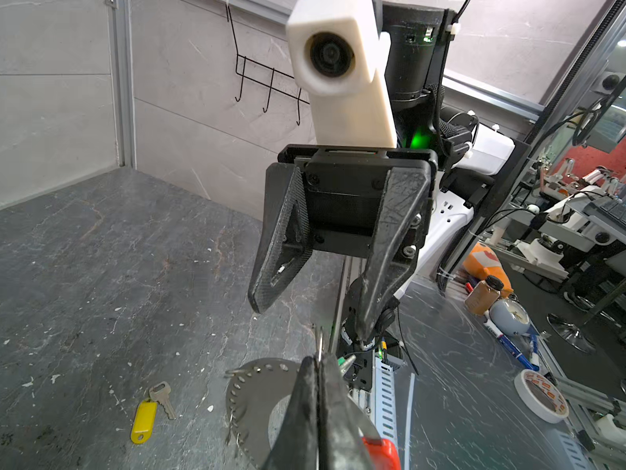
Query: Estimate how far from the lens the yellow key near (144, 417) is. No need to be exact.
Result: 0.36 metres
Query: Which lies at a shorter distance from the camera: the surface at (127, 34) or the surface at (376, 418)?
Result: the surface at (376, 418)
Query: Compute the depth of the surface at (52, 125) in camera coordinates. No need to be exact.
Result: 0.60 metres
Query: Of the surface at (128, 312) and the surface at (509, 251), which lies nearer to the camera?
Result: the surface at (128, 312)
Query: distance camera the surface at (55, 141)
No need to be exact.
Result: 0.62 metres
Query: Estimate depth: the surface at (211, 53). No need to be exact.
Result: 0.65 metres
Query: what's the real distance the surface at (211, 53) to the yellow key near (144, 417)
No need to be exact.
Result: 0.72 metres
